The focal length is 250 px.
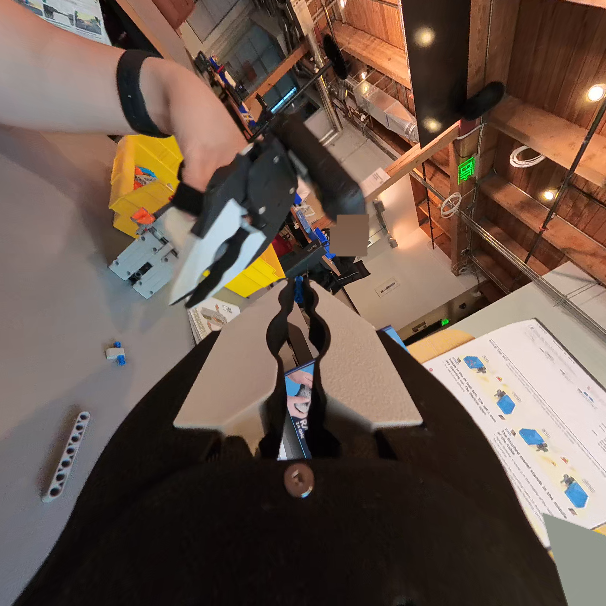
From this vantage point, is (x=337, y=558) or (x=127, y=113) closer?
(x=337, y=558)

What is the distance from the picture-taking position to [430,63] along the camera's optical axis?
2504mm

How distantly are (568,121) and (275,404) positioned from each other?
4199 millimetres

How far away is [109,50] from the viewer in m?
0.215

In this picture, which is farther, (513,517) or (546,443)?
(546,443)

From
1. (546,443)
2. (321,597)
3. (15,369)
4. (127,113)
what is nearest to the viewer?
(321,597)

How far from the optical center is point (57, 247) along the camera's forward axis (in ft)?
0.861

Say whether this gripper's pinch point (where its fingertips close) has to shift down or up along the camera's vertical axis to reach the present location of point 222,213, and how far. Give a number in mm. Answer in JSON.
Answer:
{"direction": "up", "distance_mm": 58}

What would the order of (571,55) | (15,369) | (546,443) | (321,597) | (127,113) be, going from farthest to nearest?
(571,55)
(546,443)
(127,113)
(15,369)
(321,597)

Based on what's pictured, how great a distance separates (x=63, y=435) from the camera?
185 millimetres

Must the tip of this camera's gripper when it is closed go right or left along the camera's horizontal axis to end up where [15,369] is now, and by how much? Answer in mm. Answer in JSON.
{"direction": "left", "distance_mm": 206}

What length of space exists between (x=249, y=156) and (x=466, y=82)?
3.907 meters

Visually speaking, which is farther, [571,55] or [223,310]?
[571,55]

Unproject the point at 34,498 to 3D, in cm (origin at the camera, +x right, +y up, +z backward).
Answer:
(-16.6, -12.1, -15.7)

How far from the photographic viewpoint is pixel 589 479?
1.218 ft

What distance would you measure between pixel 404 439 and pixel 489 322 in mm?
4930

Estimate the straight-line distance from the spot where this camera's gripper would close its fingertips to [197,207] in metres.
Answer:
0.124

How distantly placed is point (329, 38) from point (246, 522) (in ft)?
11.541

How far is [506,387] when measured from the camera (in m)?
0.444

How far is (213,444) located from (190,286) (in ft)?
0.596

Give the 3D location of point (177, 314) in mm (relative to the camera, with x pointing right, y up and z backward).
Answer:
(-175, -16, -353)

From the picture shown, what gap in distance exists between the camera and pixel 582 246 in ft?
10.653

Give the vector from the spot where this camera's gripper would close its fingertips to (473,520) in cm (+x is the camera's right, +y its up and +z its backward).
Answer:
(3.2, -5.2, 10.8)

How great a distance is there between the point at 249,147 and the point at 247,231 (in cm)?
6.9

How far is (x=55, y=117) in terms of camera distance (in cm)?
23.1

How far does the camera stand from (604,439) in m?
0.397

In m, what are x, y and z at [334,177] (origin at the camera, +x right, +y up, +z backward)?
(0.023, 0.093, -0.189)
